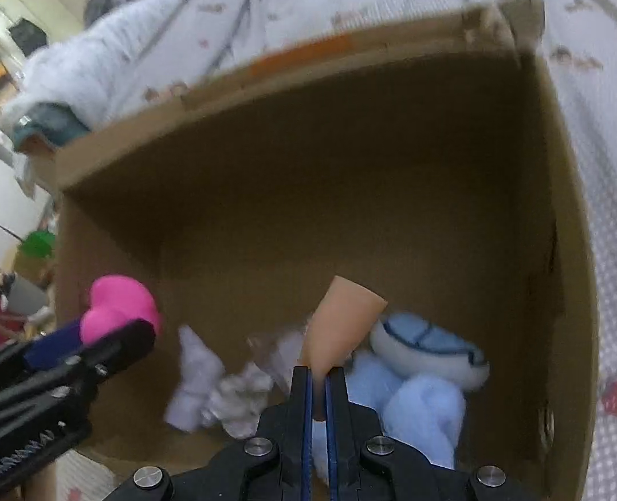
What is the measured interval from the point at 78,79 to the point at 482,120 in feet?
2.053

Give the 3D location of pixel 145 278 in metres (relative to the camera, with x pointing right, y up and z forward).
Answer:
(-0.135, -0.021, 0.268)

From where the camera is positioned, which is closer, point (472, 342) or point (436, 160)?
point (472, 342)

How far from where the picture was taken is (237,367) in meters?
0.236

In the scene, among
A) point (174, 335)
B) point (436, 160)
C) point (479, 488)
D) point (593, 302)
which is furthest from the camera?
point (174, 335)

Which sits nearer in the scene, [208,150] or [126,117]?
[208,150]

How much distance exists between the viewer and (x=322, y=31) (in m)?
0.474

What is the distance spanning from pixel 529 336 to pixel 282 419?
148 millimetres

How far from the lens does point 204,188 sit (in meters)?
0.237

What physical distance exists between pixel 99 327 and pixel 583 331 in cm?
20.0

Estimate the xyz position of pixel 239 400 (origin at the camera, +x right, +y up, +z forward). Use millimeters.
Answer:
(-43, -90, 197)

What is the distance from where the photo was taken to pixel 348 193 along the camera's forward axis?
226 mm

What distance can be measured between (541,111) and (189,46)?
0.662 metres

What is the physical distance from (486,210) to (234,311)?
18.2 cm

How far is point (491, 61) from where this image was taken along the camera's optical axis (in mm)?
107

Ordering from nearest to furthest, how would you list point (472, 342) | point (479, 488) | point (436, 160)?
point (479, 488)
point (472, 342)
point (436, 160)

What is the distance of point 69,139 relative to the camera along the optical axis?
0.468 meters

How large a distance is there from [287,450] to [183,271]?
22.4 cm

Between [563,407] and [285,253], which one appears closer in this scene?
[563,407]

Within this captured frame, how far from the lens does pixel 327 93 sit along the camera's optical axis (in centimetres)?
13.8

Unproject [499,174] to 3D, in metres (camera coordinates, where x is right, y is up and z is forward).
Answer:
(0.113, 0.048, 0.186)

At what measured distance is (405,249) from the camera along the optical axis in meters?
0.205

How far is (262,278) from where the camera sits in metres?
0.242
